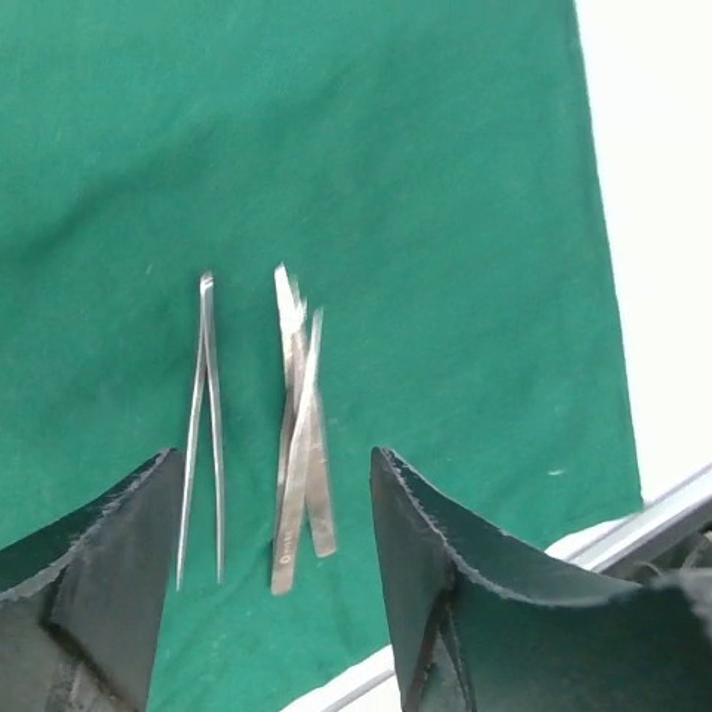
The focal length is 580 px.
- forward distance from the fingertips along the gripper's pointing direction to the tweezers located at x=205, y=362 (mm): 62
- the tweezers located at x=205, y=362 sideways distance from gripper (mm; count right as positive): -30
